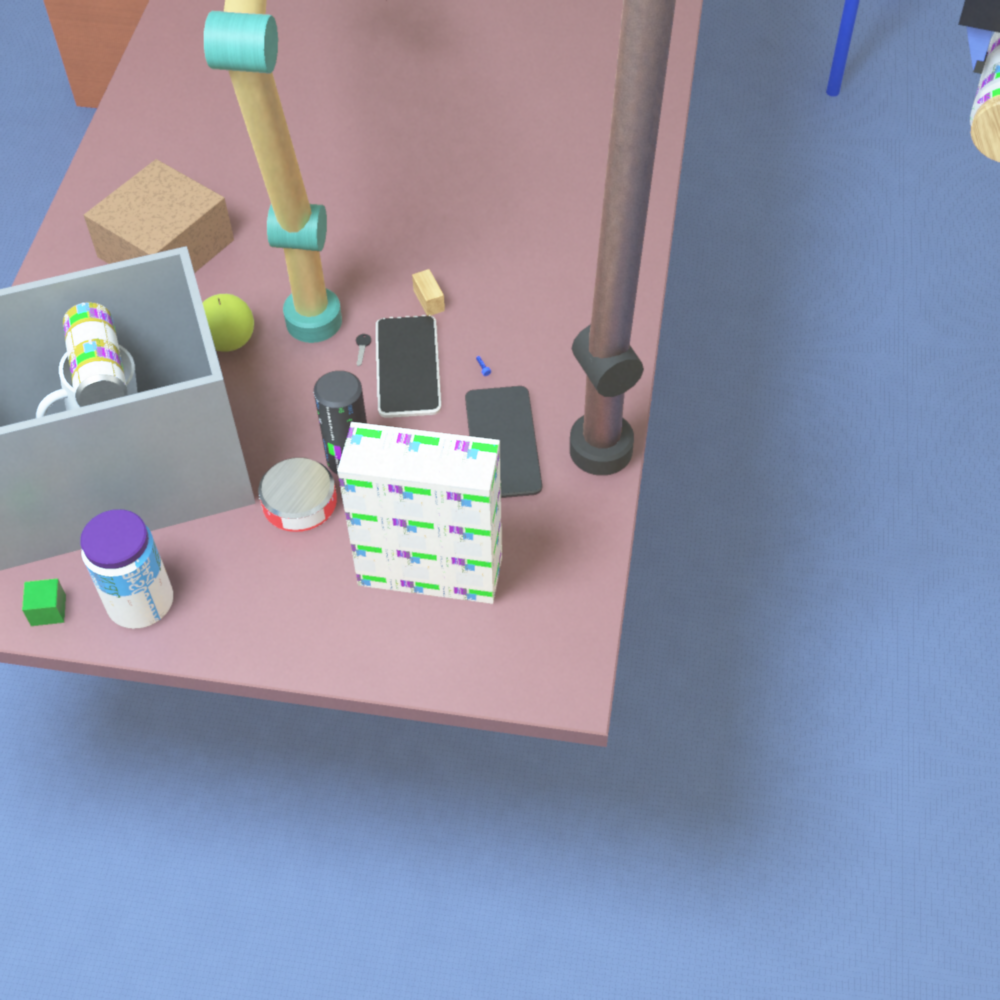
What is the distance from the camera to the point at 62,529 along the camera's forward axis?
159.4 cm

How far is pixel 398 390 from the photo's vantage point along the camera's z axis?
5.736ft

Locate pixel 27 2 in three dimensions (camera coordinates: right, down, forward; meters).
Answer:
(-1.062, -1.118, 3.274)

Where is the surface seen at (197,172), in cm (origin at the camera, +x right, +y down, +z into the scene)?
(-41.3, -44.7, 198.7)

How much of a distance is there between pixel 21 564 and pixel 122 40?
64.14 inches

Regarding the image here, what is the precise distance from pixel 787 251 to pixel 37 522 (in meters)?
1.685

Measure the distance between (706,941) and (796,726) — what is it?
36.7cm

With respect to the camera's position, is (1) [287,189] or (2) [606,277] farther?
(1) [287,189]

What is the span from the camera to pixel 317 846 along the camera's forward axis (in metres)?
2.111

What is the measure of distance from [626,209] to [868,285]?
1493 mm

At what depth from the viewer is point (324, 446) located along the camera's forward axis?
5.435ft

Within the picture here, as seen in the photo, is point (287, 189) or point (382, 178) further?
point (382, 178)

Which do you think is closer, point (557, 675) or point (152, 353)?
point (557, 675)

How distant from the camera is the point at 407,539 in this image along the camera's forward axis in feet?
4.941

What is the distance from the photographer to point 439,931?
203.7 cm

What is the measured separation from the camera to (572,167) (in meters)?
1.982

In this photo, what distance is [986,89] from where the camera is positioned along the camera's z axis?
148.4cm

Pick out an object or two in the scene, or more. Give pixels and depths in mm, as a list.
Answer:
- key [362, 345]: 1797 mm
